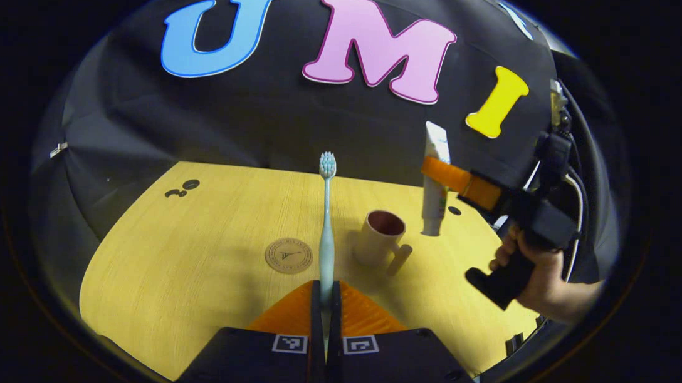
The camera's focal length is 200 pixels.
[request] Compute the depth of the beige cup in camera coordinates. Reply in plain English.
[reply] The camera is 12.7 in from the beige cup.
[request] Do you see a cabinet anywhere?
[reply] no
[request] At which pixel can you see the worktop, and how far away, in inches?
[reply] (178,265), 10.0 in
[request] Do you see a round brown coaster anywhere?
[reply] yes
